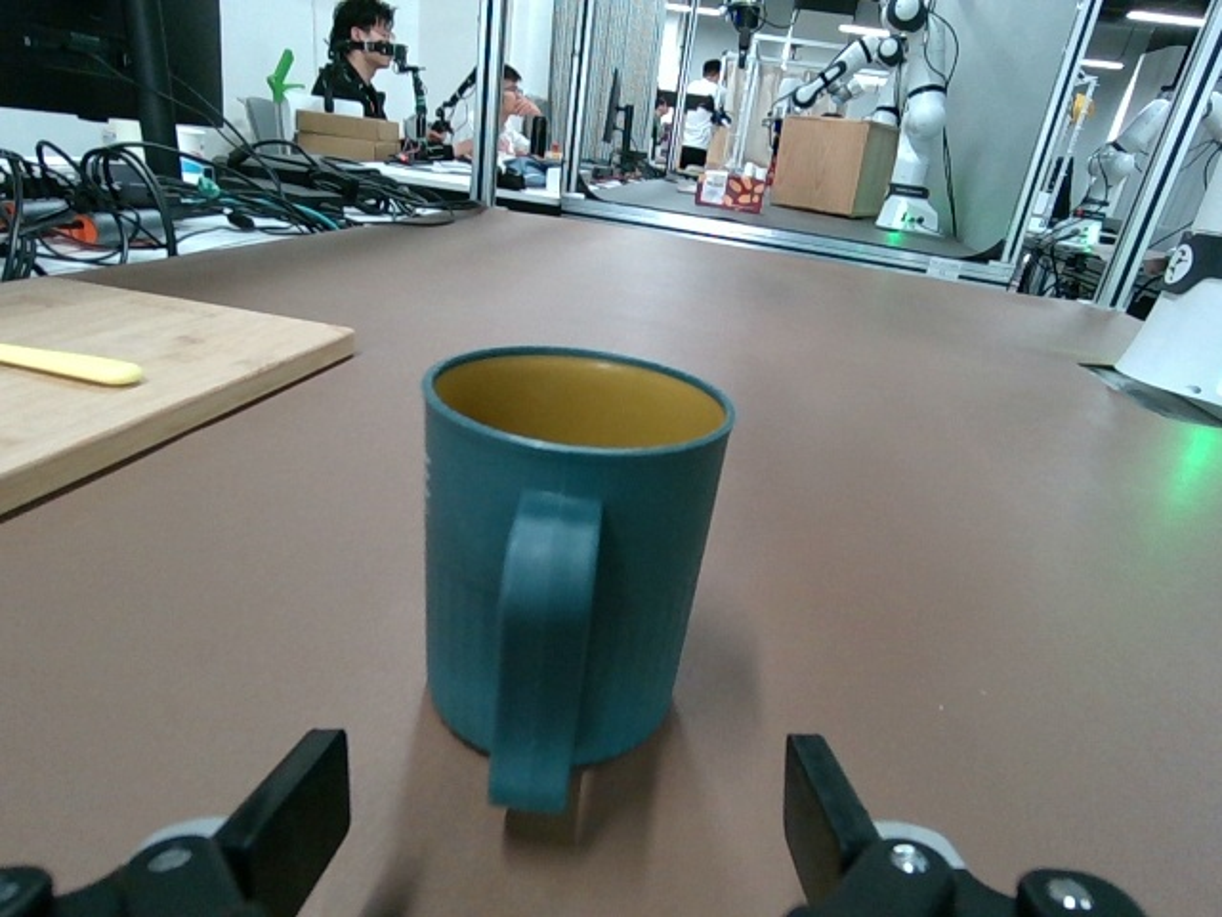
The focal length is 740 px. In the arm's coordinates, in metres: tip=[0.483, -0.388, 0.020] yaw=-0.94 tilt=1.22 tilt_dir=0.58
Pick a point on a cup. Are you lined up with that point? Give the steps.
Cup: pixel (575, 459)
Where the gripper would land if lowered vertically: (570, 746)
Offset right in the picture ≈ -0.005 m
Offset up in the picture ≈ 0.022 m
Picture right, in the arm's axes = (cos(yaw), sin(yaw)) = (cos(-0.94), sin(-0.94)) = (0.590, -0.808)
Picture up, in the arm's axes = (-sin(yaw), cos(yaw)) = (0.808, 0.590)
Move = offset right * picture right + offset up * picture up = -0.005 * (0.590, -0.808) + 0.022 * (0.808, 0.590) = (0.015, 0.017) m
New position = tip + move = (0.483, -0.388) + (0.015, 0.017) = (0.498, -0.371) m
Length of the move = sqrt(0.015^2 + 0.017^2) = 0.023 m
Lined up (within 0.02 m)? 0.023 >= 0.02, so no
